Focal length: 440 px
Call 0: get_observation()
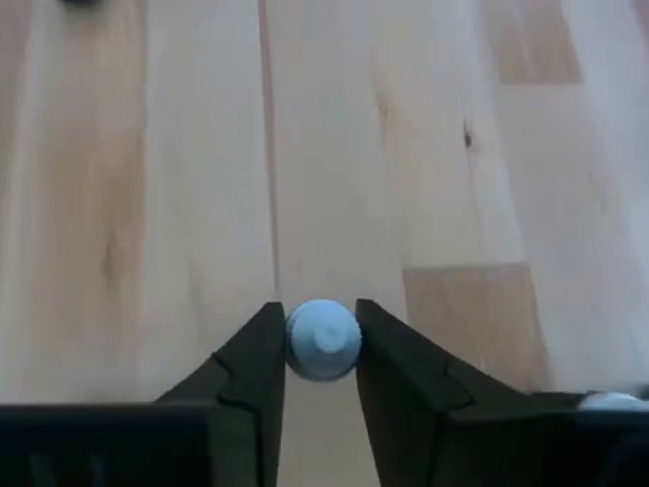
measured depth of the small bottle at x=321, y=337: 9 cm.
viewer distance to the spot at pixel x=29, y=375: 12 cm.
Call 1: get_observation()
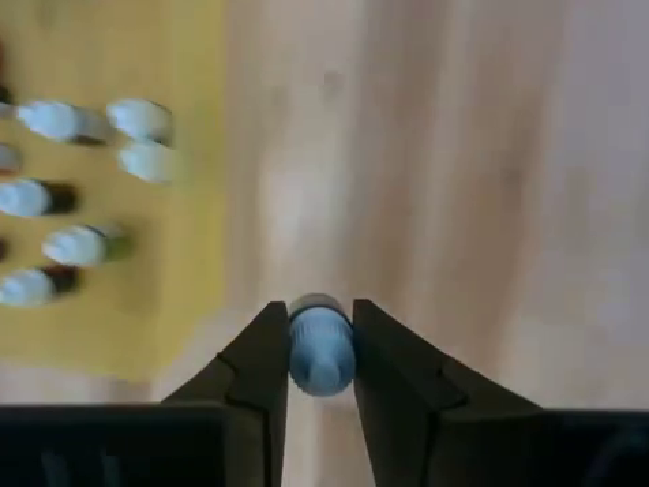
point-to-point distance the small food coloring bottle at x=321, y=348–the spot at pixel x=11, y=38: 26 cm.
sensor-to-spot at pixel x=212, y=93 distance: 22 cm.
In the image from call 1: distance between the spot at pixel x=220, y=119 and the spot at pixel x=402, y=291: 12 cm.
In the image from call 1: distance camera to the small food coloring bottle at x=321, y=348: 9 cm.
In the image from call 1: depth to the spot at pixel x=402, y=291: 21 cm.
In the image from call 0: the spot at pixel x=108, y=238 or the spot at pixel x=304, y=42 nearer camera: The spot at pixel x=108, y=238.
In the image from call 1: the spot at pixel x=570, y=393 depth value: 21 cm.
